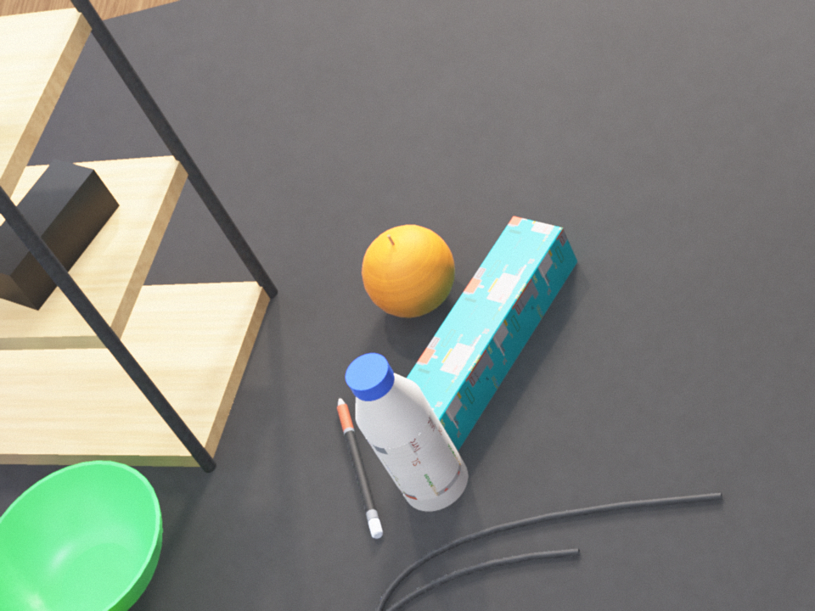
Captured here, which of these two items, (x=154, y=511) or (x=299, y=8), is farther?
(x=299, y=8)

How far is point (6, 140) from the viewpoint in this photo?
45.78 inches

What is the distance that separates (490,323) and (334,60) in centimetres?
41.9

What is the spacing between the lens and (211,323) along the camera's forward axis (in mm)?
1436

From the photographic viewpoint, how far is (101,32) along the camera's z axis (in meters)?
1.239

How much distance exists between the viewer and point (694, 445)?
3.988 feet

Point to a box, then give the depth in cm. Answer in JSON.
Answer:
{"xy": [492, 323], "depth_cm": 129.4}

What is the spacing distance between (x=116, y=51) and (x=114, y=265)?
0.153 metres

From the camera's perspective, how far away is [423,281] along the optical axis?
52.60 inches

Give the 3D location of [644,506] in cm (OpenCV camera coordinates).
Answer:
(15.9, 13.5, 119.5)

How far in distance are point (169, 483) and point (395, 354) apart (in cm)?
20.0

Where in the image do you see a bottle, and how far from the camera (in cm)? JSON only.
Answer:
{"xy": [406, 434], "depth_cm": 119.5}

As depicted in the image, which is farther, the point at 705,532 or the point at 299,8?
the point at 299,8

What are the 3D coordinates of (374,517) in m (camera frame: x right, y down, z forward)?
(-0.023, 0.151, 1.266)

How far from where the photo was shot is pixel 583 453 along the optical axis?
1.244m

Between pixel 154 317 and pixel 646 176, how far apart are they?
0.417 metres

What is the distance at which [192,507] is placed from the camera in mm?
1342

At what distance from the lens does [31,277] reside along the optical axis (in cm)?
127.1

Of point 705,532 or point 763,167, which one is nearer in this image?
point 705,532
